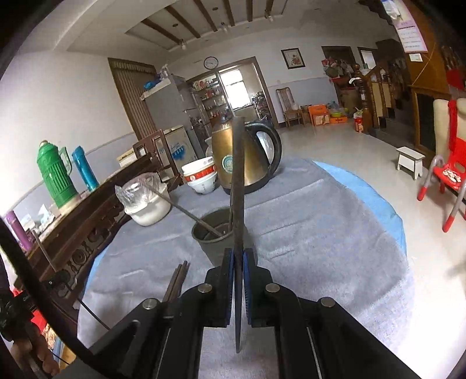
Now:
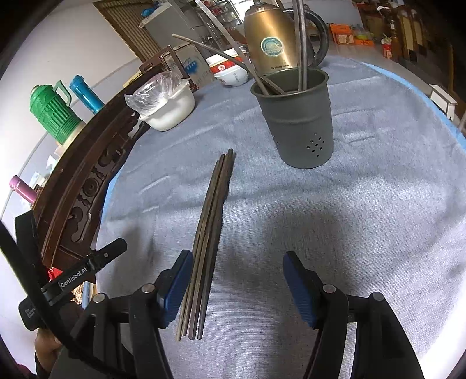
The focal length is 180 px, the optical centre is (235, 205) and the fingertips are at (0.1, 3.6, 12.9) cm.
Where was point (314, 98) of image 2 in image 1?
[228, 243]
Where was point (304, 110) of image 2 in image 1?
[223, 248]
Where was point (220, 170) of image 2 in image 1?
[176, 276]
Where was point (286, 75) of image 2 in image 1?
[219, 213]
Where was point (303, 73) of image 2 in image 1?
[231, 214]
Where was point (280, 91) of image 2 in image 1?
[212, 230]
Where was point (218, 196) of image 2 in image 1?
[173, 295]
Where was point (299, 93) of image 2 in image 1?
[218, 240]
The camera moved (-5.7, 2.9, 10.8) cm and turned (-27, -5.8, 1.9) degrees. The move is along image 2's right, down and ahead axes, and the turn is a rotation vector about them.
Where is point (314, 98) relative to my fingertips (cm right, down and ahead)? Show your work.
Same point in image 1: (228, 243)
Lens distortion: too large to triangulate
Depth by eye ≈ 12.5 cm
Right of the camera ≈ 6.8 cm
Down from the camera ≈ -9.3 cm
Offset = (right, down, depth) - fingertips = (6.8, -9.3, 12.5) - (0.1, 3.6, 12.9) = (6.7, -12.9, -0.4) cm
If I closed now, would that point be between the fingertips? no
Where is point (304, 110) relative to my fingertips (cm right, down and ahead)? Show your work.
Same point in image 1: (223, 248)
Lens distortion: too large to triangulate
Depth by eye ≈ 13.4 cm
Right of the camera ≈ 6.1 cm
Down from the camera ≈ -8.5 cm
Offset = (right, down, depth) - fingertips = (6.1, -8.5, 13.4) - (0.1, 3.6, 12.9) = (6.0, -12.1, 0.5) cm
If I closed now, would that point be between the fingertips? no
